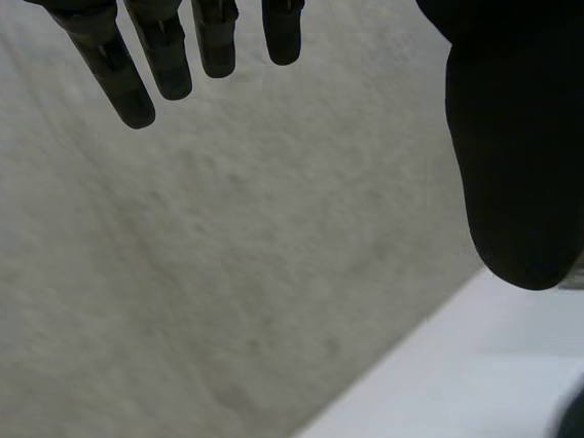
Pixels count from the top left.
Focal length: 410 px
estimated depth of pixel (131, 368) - 550 mm.
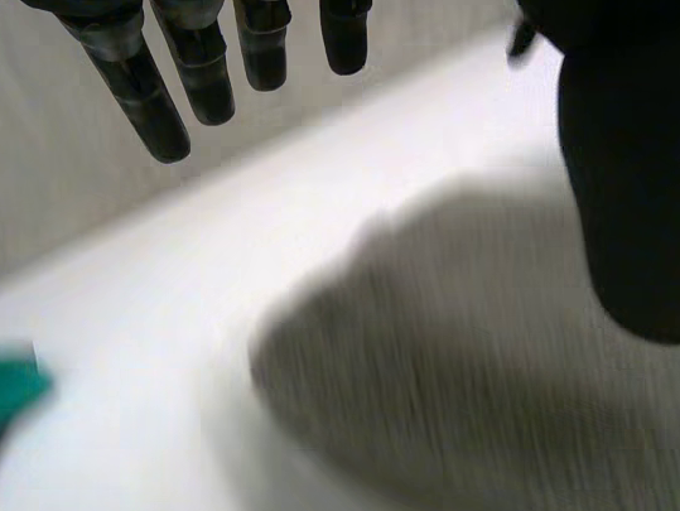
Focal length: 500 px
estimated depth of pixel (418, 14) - 802 mm.
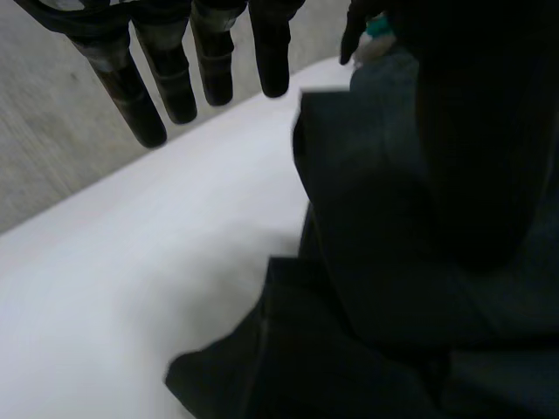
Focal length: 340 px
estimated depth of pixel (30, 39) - 467 mm.
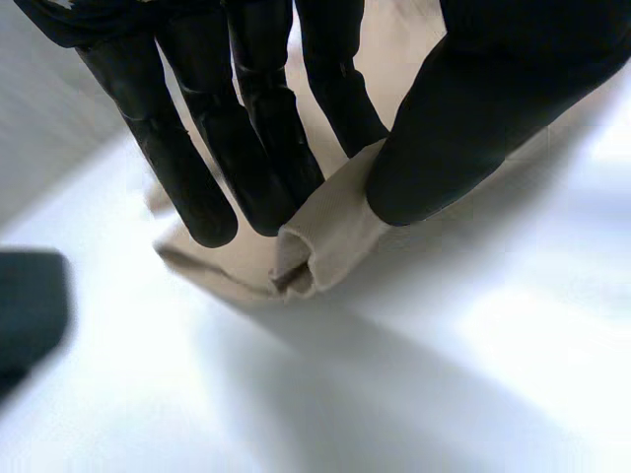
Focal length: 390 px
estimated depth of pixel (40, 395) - 271 mm.
